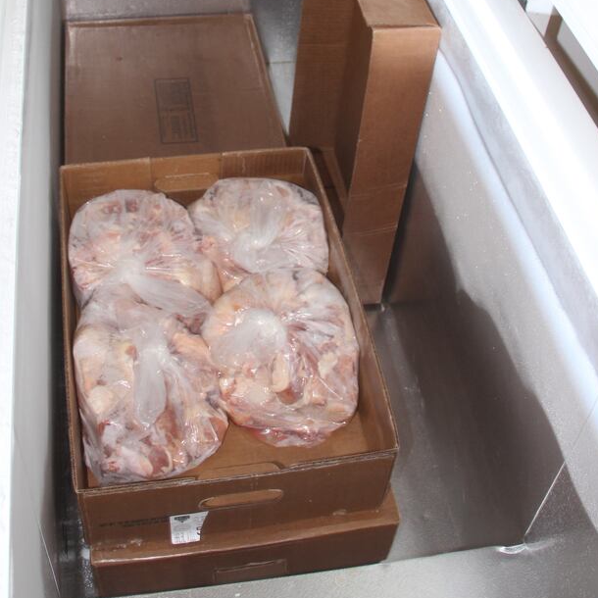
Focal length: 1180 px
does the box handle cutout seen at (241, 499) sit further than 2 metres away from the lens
no
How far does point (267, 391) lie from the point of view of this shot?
1.48 metres
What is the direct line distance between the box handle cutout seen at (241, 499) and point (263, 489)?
0.03 metres
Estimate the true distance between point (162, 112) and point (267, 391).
0.67 metres
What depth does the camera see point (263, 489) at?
1.34 metres
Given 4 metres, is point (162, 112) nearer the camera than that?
yes
